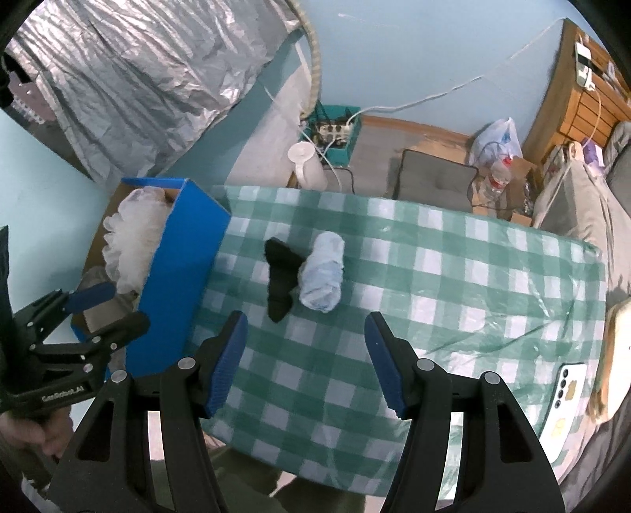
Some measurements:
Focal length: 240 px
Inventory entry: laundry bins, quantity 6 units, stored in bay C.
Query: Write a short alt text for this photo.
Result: Robot grippers above a table with two small fabric bundles on it.
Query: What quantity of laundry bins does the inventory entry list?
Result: 6 units
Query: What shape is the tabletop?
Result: Roughly rectangular
Query: How far from the spot at <167, 139> is the checked tablecloth @ <454, 276>? Tell me briefly.
Result: Best guess: 65.0 cm.
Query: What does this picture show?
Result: Black robot grippers reach over a table with a green and white checked cover, where a dark bundle and a pale-blue one lie near an open blue box and a phone sits near the edge.
